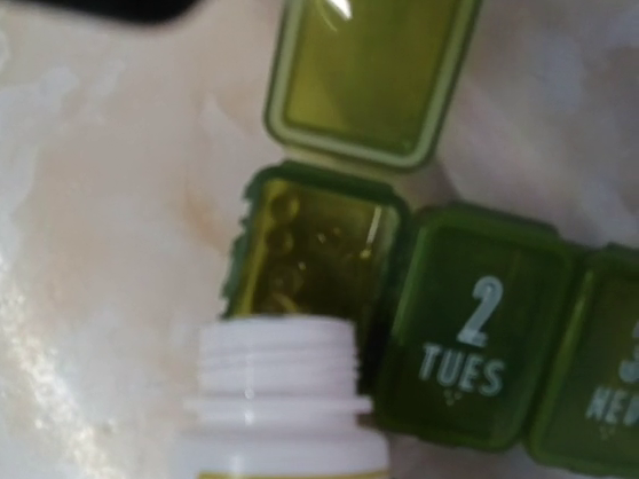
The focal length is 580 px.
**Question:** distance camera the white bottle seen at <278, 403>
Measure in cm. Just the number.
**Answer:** 7.5

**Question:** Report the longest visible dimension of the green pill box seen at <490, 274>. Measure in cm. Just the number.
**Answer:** 4.0

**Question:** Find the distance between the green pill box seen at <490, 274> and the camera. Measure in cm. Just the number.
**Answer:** 9.4

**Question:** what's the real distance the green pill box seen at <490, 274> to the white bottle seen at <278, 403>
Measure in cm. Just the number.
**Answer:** 4.3

